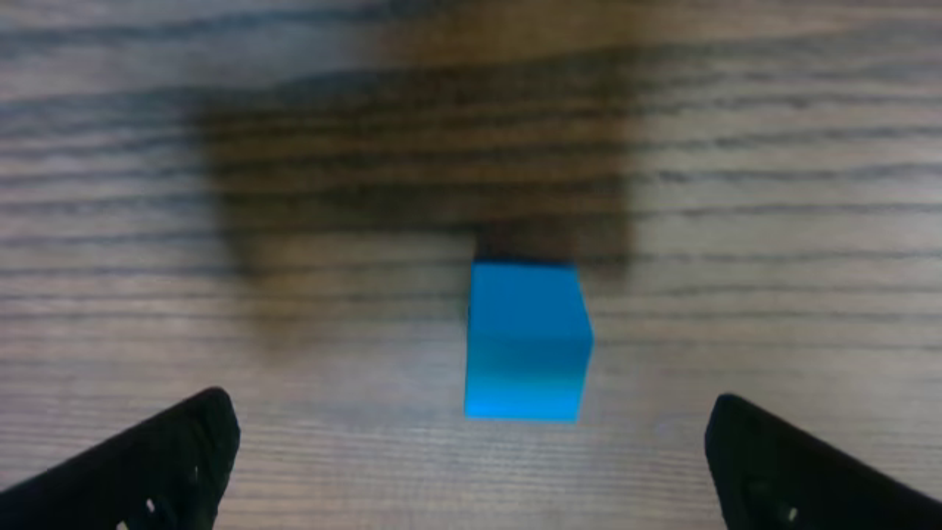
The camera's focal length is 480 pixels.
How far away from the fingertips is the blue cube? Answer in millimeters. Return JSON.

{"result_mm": 20}

